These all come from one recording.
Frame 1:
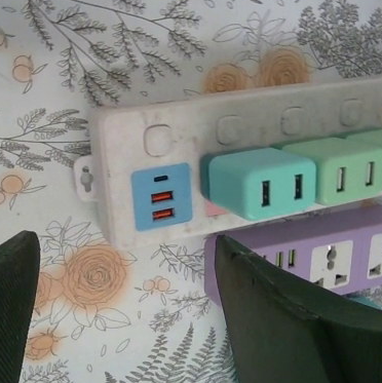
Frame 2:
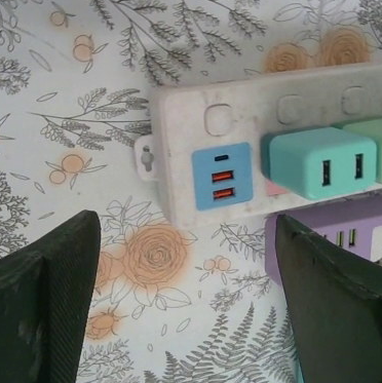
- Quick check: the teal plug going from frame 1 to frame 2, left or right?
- right
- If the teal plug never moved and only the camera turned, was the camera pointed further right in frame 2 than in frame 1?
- no
